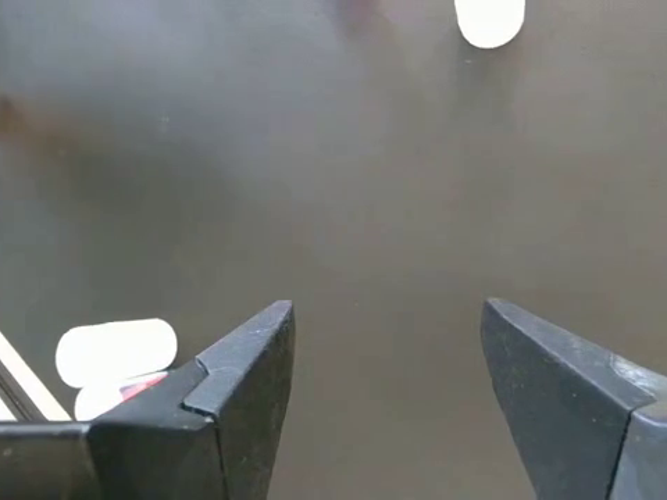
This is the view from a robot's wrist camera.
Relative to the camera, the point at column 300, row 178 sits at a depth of 27.7 centimetres.
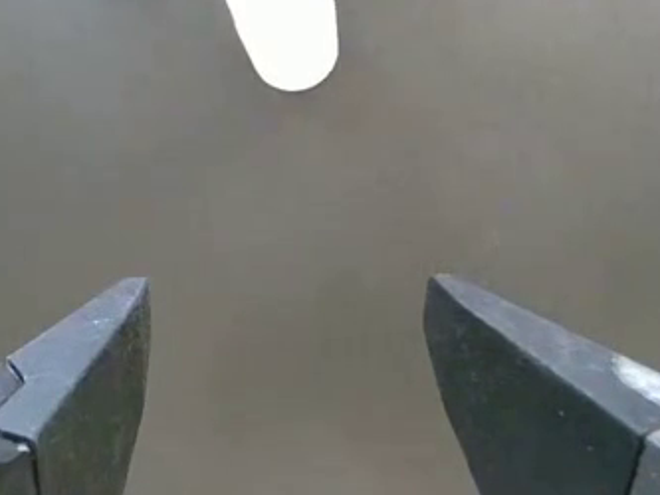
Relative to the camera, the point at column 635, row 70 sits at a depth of 24.1 centimetres.
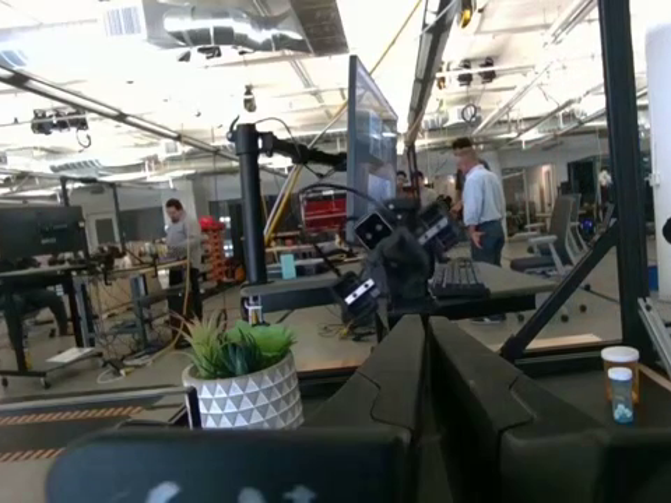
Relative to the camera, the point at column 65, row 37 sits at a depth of 335.6 centimetres.
